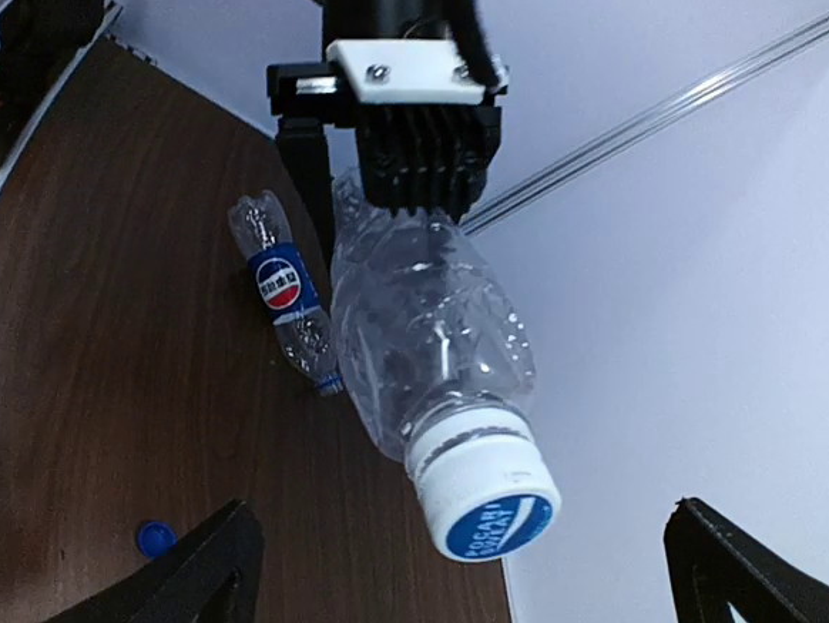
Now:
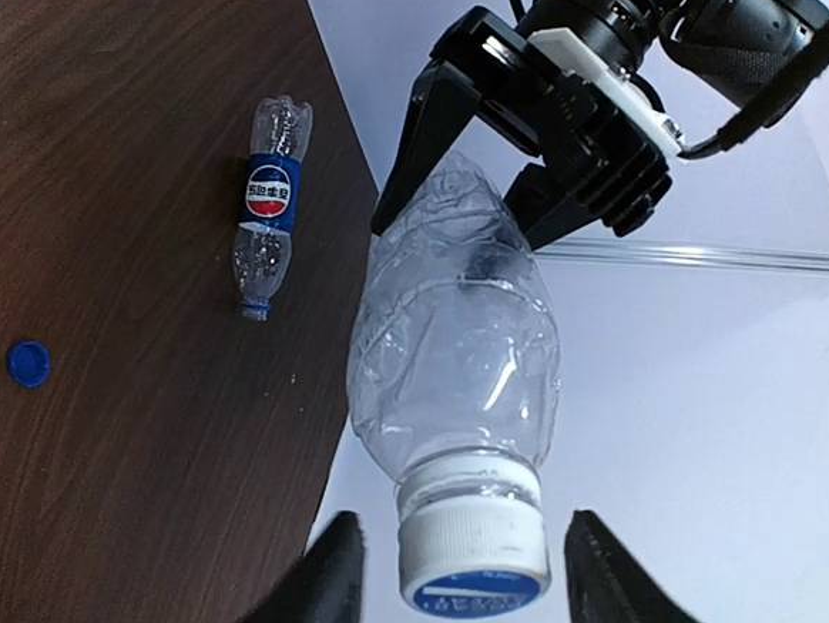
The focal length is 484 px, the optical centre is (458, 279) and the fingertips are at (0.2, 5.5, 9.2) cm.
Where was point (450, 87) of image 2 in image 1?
[293, 141]
